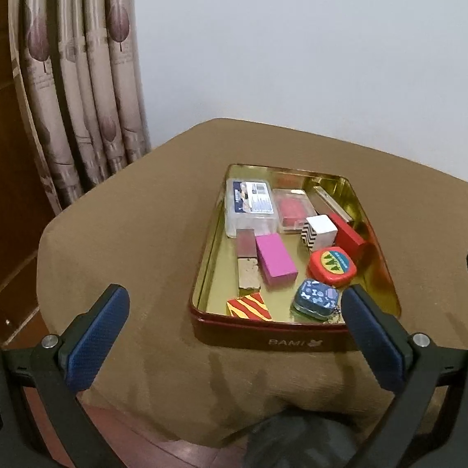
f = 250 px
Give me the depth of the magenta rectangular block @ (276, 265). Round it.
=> 10 in
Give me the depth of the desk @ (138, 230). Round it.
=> 13 in
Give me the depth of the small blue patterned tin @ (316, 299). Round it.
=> 8 in
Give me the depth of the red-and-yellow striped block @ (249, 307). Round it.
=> 8 in
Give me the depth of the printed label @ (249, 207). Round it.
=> 12 in
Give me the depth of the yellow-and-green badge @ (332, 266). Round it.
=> 10 in
